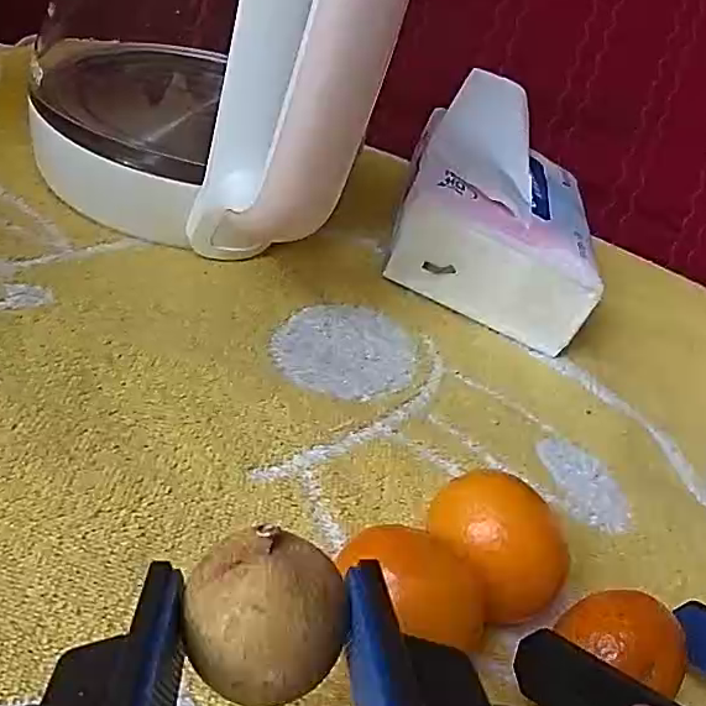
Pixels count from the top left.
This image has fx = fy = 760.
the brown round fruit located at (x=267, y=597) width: 3 cm
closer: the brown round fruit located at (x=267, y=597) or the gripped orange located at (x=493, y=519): the brown round fruit
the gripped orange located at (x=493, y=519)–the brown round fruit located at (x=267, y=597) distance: 11 cm
